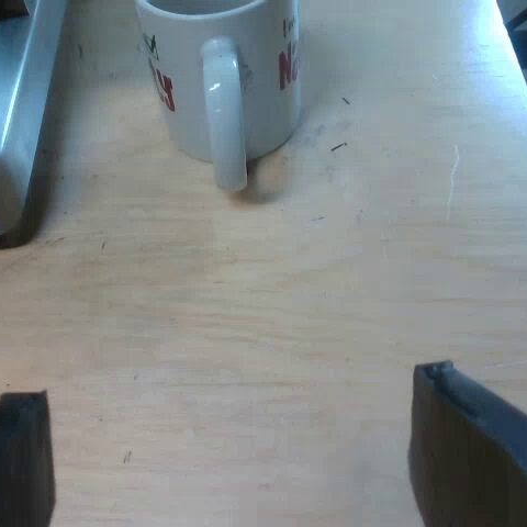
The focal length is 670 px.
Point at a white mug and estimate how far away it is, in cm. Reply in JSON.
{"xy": [222, 55], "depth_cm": 30.3}
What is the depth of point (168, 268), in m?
0.343
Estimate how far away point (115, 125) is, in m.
0.407
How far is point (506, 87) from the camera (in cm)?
38.3
